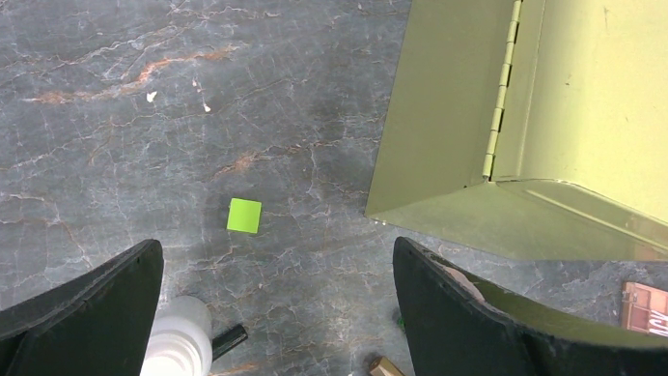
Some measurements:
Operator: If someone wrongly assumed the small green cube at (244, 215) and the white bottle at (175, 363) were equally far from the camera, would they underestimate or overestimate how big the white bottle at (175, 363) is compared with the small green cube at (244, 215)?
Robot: overestimate
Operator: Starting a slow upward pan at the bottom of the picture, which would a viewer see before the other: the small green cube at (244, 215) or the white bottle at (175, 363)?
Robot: the white bottle
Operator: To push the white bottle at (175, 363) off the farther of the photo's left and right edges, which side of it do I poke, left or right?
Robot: left
